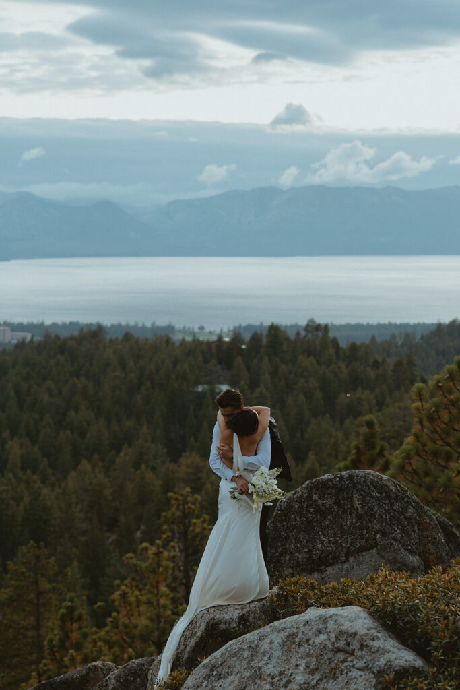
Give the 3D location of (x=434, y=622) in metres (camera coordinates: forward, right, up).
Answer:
(4.64, 1.42, -1.93)

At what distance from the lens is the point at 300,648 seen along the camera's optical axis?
4.71 m

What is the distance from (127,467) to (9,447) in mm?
16567

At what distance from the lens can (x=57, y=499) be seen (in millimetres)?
55438

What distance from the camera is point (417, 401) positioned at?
13047 millimetres

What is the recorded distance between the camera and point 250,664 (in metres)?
4.84

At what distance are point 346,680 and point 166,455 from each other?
2903 inches

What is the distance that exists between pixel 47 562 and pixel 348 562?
23.3 metres

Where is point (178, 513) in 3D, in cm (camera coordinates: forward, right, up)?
(1695, -132, -428)

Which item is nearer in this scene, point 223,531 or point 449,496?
point 223,531

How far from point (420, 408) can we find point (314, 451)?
172 ft

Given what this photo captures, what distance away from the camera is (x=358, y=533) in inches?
319

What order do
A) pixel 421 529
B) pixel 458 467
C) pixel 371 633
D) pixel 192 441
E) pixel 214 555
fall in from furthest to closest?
1. pixel 192 441
2. pixel 458 467
3. pixel 421 529
4. pixel 214 555
5. pixel 371 633

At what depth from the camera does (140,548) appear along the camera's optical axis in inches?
611

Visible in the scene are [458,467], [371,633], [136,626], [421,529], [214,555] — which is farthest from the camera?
[136,626]

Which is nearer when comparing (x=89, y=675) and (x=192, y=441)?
(x=89, y=675)

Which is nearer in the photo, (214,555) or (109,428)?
(214,555)

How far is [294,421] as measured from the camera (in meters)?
76.4

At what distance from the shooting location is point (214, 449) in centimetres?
674

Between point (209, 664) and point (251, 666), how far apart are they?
419mm

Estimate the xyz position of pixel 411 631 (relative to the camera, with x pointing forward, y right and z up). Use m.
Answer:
(4.66, 1.27, -2.00)

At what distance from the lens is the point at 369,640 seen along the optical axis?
450cm

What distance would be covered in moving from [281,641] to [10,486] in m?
57.8
